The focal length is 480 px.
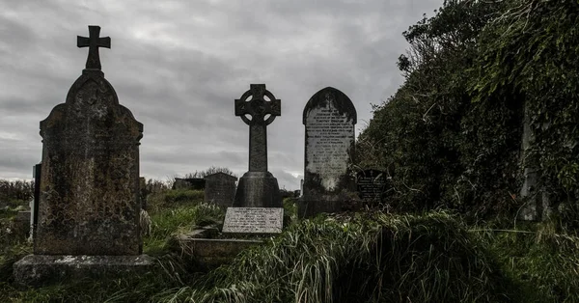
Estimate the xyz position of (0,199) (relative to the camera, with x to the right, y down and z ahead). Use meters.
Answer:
(-12.05, 1.99, 19.86)

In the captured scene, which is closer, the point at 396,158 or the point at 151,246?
the point at 151,246

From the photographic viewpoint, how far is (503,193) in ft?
26.6

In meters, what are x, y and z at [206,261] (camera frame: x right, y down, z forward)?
(-1.12, 1.51, 6.49)

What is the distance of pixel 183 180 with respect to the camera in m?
20.4

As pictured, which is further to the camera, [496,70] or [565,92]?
[496,70]

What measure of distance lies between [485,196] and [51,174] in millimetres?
6865

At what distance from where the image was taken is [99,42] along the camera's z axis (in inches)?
259

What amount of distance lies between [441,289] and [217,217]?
244 inches

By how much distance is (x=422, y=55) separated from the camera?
17.9 metres

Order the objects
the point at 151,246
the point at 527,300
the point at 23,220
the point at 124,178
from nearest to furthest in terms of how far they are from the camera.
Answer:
the point at 527,300 → the point at 124,178 → the point at 151,246 → the point at 23,220

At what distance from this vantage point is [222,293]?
489 centimetres

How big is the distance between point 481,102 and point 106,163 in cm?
649

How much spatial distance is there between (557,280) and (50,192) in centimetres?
612

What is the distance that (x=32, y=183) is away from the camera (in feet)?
74.5

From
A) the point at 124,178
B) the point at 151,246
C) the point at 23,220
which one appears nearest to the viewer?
the point at 124,178

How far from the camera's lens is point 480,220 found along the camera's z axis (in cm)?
802

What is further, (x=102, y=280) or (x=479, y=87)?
(x=479, y=87)

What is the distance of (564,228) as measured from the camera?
20.7ft

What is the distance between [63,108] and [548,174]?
6.98m

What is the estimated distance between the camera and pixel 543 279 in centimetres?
541

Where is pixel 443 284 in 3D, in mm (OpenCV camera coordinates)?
(1588, 1369, 4914)

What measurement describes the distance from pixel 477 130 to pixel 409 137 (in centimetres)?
182
